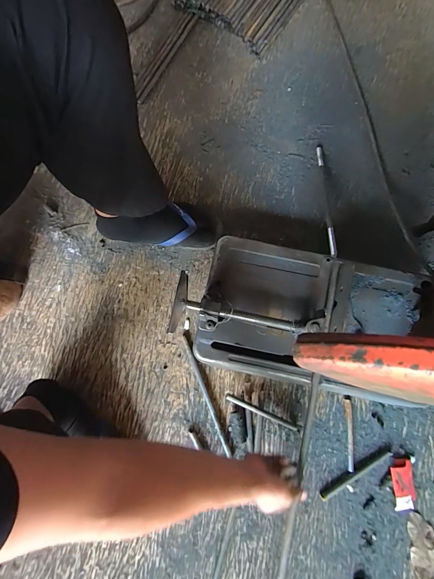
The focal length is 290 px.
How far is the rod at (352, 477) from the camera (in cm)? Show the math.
Edges: (320, 497), (390, 449)
Physical size ≈ 16.0 cm
Size in pixels = √((390 − 320)² + (497 − 449)²) = 85 px
Distance = focal length × physical size / size in pixels = 290 × 16.0 / 85 = 54.6 cm
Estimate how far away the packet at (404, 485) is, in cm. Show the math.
Edges: (399, 458), (406, 511)
Physical size ≈ 10.0 cm
Size in pixels = √((406 − 399)² + (511 − 458)²) = 53 px
Distance = focal length × physical size / size in pixels = 290 × 10.0 / 53 = 54.7 cm
